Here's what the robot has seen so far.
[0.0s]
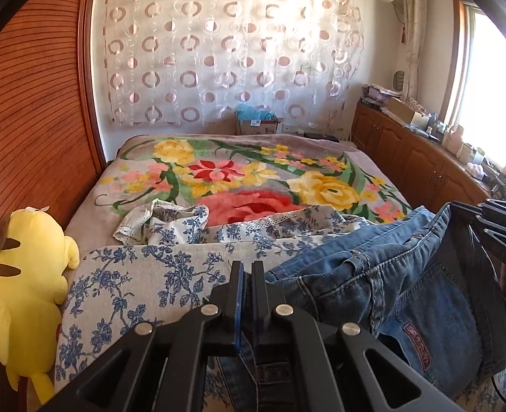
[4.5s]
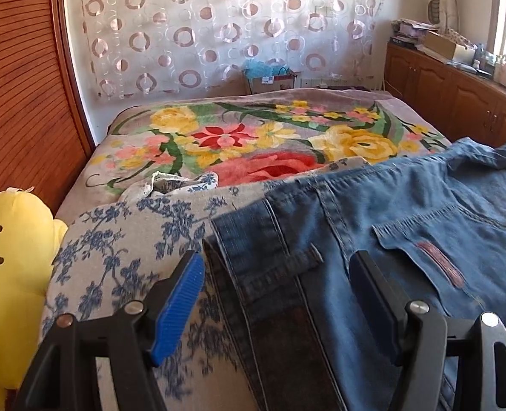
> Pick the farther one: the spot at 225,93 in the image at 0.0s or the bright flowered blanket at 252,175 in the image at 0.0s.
the spot at 225,93 in the image at 0.0s
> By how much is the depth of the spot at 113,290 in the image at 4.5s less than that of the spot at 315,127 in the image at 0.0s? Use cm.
167 cm
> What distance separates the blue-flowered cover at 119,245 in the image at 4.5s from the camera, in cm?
23 cm
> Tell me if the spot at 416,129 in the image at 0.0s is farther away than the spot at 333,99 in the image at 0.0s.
no
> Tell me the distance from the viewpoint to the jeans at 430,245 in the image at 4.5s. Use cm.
16 cm
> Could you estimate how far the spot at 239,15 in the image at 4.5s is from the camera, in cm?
142 cm
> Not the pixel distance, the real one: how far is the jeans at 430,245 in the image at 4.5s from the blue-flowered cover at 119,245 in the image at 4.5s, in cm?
27 cm
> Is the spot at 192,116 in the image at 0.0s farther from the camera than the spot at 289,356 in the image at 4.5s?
yes
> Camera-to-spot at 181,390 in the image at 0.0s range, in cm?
4 cm
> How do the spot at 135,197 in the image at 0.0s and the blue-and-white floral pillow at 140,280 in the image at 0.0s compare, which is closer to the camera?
the blue-and-white floral pillow at 140,280 in the image at 0.0s
